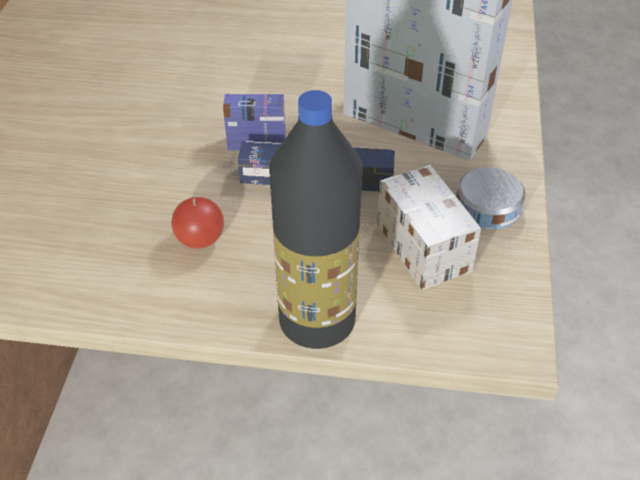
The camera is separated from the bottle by 786 mm.
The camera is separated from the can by 1042 mm.
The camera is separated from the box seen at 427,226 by 952 mm.
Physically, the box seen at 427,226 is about 141 mm in length.
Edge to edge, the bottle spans 84 mm.
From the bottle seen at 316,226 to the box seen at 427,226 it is 208 mm.
